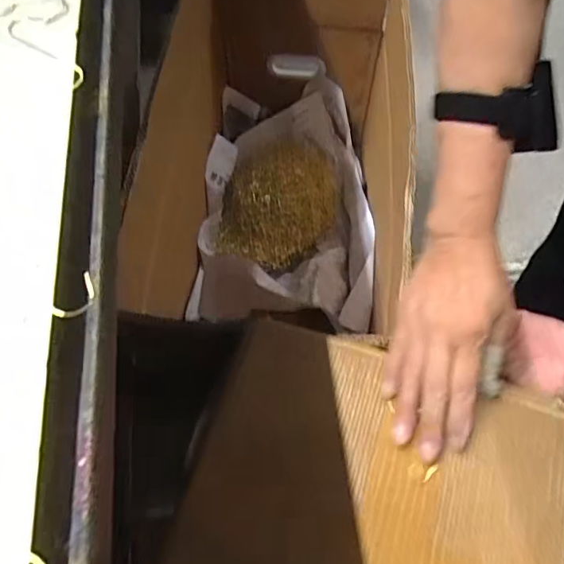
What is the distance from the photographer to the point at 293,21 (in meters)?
0.894

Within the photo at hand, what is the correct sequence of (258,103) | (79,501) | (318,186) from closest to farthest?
(79,501)
(318,186)
(258,103)

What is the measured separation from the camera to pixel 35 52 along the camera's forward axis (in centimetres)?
18.2

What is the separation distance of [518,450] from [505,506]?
0.129ft

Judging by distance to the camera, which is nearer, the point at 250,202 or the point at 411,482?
the point at 411,482

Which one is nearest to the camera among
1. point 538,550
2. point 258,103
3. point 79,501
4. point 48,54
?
point 79,501

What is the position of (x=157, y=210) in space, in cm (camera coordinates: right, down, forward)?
(-28.4, -16.5, 121.9)

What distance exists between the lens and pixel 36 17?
0.187 meters

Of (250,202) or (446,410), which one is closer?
(446,410)

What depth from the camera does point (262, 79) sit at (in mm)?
991

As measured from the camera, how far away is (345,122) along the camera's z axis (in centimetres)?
105.2

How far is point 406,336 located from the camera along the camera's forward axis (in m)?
0.395

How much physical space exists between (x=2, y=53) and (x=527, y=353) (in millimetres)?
430

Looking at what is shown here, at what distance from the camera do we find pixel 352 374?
40.8 cm

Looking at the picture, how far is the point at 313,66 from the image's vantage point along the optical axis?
98.4 centimetres

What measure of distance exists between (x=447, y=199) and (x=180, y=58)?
26.18 inches

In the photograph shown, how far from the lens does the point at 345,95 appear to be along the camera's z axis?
104.1 centimetres

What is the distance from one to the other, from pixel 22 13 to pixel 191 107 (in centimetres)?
85.5

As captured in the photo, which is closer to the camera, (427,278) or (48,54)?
(48,54)

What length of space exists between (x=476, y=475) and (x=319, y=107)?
82.9cm

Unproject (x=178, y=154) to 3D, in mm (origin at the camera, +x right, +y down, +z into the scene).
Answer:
(-212, -262, 1090)

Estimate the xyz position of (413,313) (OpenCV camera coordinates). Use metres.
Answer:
(0.098, 0.024, 0.395)
